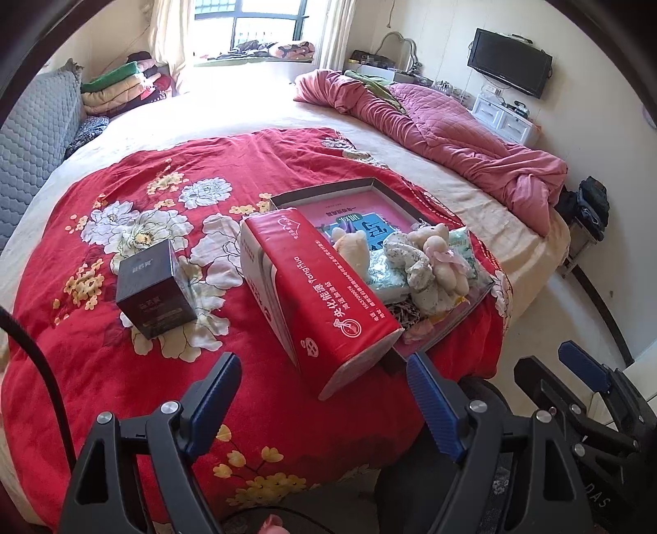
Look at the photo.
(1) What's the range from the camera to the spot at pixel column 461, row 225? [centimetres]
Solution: 43.8
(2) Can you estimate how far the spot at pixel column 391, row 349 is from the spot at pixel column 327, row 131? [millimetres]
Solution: 687
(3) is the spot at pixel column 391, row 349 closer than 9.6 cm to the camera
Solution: no
